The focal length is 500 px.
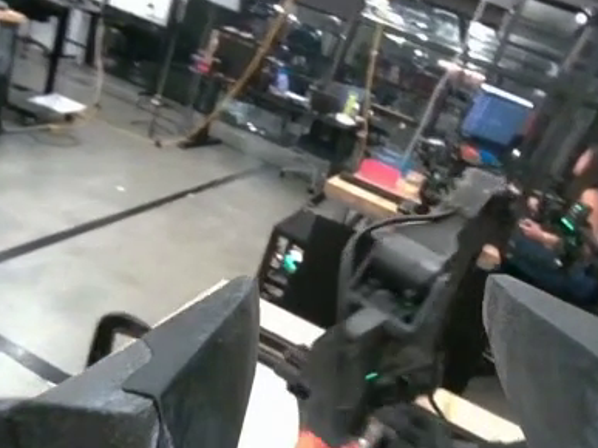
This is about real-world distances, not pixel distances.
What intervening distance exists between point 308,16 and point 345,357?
479.9 cm

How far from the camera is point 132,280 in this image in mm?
2550

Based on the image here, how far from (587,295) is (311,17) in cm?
364.9

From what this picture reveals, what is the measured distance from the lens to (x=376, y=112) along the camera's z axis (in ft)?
15.49

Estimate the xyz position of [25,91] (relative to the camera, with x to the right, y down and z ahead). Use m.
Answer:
(-2.287, -1.110, 4.275)

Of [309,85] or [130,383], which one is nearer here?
[130,383]

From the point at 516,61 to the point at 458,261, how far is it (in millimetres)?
4757

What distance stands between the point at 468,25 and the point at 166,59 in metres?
2.96

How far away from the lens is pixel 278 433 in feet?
2.35

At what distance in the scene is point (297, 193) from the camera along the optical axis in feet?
15.53

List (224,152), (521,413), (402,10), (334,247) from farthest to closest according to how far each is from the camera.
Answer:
(224,152), (402,10), (334,247), (521,413)

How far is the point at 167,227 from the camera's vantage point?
10.575 ft

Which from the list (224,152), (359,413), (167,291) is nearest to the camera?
(359,413)

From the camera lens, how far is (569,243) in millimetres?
2024

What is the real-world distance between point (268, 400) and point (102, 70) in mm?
5218

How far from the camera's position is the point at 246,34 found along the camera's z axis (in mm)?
4554

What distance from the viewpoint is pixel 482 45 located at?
460.2cm

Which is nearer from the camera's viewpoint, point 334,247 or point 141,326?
point 141,326

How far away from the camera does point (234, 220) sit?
144.99 inches

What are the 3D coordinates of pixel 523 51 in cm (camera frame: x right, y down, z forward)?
(209.9, -161.4, 452.4)

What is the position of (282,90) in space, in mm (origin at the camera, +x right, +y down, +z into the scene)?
(-156, -1272, 4752)

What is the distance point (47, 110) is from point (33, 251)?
197.7 cm

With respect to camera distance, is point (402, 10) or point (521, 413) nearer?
point (521, 413)
